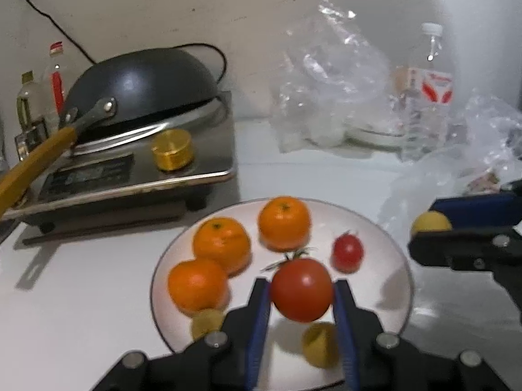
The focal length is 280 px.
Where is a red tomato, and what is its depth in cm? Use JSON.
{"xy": [300, 291], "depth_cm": 10.7}
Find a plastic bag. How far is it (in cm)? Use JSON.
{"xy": [333, 83], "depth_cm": 34.5}
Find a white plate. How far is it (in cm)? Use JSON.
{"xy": [381, 285], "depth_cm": 18.9}
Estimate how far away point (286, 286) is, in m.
0.11
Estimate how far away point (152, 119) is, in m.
0.31
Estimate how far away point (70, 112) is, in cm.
26.4
